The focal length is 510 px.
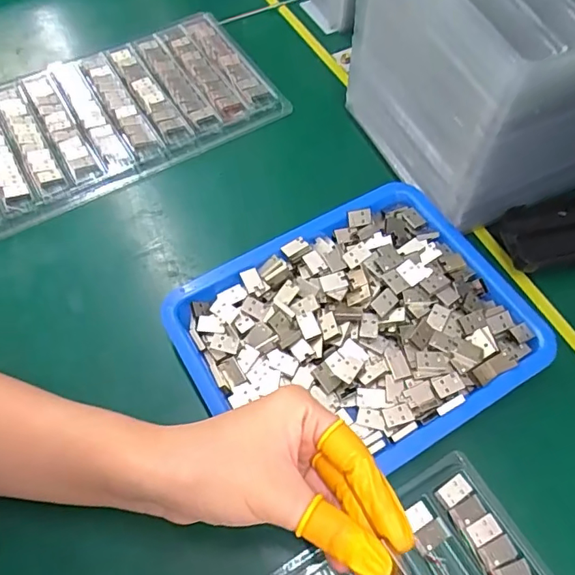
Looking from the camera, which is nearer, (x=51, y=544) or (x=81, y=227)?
(x=51, y=544)

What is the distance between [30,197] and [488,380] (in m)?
0.377

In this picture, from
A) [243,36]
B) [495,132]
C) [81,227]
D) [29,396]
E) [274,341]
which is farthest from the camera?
[243,36]

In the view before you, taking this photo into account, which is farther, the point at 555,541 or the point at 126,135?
the point at 126,135

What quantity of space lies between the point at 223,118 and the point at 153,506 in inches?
13.27

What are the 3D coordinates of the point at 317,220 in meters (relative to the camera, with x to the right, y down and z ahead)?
(0.023, -0.050, 0.380)

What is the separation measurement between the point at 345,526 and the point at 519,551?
0.134 m

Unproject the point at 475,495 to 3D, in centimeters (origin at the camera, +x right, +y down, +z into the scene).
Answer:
(11.2, 12.4, 30.3)

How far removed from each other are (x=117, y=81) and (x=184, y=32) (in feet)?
0.290

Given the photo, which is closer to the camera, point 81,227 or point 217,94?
point 81,227

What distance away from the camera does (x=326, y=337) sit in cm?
33.9

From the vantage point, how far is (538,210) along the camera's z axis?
0.396 m

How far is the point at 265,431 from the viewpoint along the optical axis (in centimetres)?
24.3

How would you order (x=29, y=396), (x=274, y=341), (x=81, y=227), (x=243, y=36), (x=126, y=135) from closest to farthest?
(x=29, y=396) < (x=274, y=341) < (x=81, y=227) < (x=126, y=135) < (x=243, y=36)

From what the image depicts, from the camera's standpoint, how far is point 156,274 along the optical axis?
38.9 centimetres

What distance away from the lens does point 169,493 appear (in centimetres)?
23.4

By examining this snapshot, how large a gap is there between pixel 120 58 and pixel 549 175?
408 millimetres

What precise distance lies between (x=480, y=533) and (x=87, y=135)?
428mm

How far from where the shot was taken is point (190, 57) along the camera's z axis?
498 mm

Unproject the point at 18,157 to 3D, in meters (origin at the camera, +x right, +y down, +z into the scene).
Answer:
(-0.232, -0.112, 0.439)

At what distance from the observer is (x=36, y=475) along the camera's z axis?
263mm

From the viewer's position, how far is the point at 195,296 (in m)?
0.352

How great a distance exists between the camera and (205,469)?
0.760 feet
